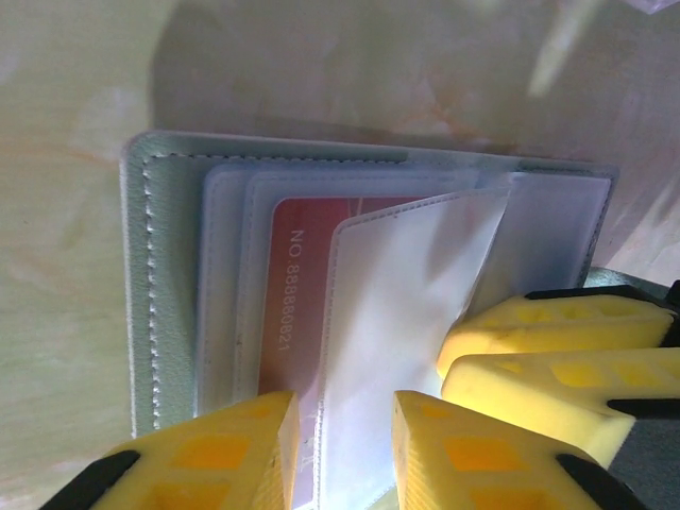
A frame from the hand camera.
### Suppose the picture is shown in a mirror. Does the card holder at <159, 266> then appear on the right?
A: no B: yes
B

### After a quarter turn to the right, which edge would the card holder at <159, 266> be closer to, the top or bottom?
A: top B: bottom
A

